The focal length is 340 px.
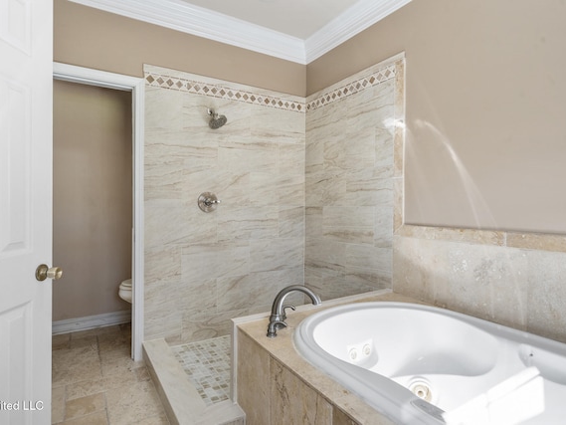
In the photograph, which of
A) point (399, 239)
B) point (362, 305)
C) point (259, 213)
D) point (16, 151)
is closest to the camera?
point (16, 151)

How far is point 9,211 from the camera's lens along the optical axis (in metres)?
1.13

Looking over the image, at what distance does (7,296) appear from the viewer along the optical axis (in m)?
1.09

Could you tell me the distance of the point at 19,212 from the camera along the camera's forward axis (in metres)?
1.17

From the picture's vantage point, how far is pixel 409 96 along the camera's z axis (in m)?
2.15

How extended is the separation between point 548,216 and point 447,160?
57 cm

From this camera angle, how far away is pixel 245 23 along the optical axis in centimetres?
267

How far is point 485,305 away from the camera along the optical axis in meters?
1.77

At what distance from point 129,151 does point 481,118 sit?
9.51 ft

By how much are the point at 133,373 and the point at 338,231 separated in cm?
177

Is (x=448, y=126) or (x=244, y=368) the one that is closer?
(x=244, y=368)

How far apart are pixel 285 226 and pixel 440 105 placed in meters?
1.56

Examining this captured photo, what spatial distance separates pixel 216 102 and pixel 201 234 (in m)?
1.05

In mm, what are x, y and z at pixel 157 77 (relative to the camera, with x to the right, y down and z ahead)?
(-910, -980, 2417)

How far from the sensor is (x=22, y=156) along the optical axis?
1.18m

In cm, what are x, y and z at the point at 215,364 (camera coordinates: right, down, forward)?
(-45, 101, 222)

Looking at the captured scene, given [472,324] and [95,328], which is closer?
[472,324]

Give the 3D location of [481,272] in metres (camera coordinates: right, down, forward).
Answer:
(1.03, 0.31, 1.78)

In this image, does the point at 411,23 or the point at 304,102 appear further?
the point at 304,102

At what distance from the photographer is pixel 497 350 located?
1485mm

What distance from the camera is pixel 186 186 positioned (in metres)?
2.53

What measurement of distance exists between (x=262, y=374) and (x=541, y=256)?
1.35 m

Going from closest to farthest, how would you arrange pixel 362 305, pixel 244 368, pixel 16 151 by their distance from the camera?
pixel 16 151, pixel 244 368, pixel 362 305
